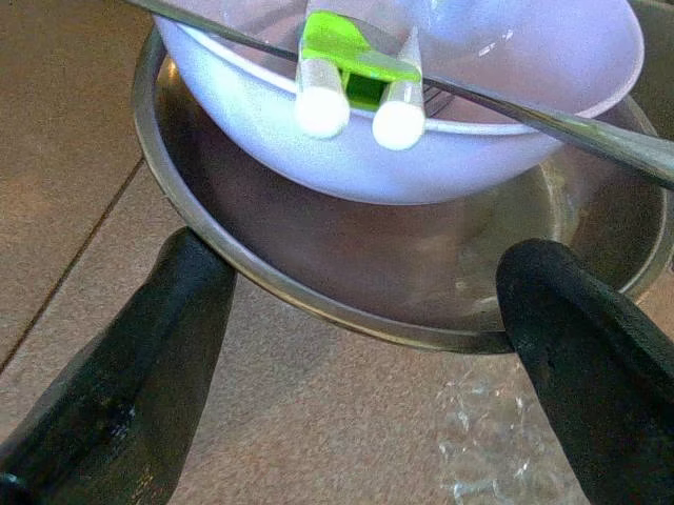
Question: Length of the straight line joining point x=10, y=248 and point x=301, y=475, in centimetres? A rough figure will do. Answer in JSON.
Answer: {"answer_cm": 11}

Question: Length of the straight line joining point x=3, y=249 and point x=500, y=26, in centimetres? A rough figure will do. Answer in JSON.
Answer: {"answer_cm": 19}

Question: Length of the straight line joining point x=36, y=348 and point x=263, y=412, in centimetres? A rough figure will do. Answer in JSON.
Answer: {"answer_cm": 6}

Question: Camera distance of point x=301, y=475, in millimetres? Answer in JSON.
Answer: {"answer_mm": 113}

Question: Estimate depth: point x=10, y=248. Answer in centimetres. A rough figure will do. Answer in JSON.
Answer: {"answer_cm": 13}

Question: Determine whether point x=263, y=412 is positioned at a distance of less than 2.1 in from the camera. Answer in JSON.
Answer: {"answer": false}

